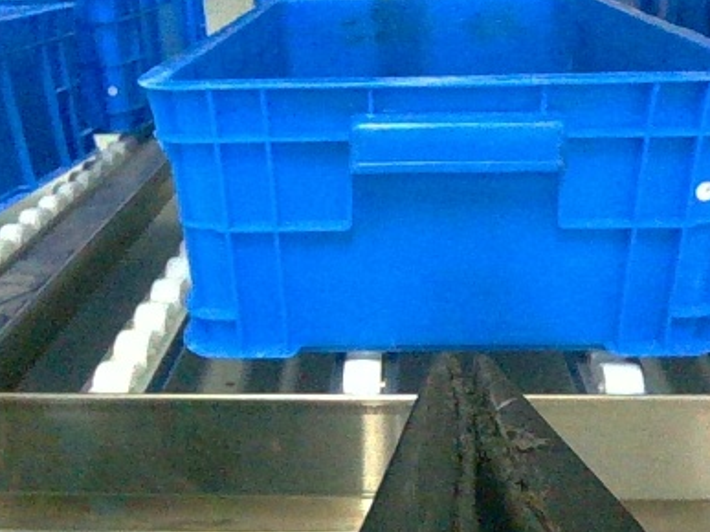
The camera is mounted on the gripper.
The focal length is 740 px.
(1) Would you say the spot at x=305, y=76 is behind the spot at x=692, y=312, depth-wise, from the camera's view? Format: JSON
Solution: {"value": true}
(2) What depth does the camera see the spot at x=193, y=180 at? Use meters. Format: JSON
Solution: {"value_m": 0.383}
(3) What depth does the camera see the spot at x=6, y=63 at? Use meters. Format: JSON
Solution: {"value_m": 0.674}
(4) What's the depth to the spot at x=145, y=367? Use meters. Format: JSON
Solution: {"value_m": 0.454}
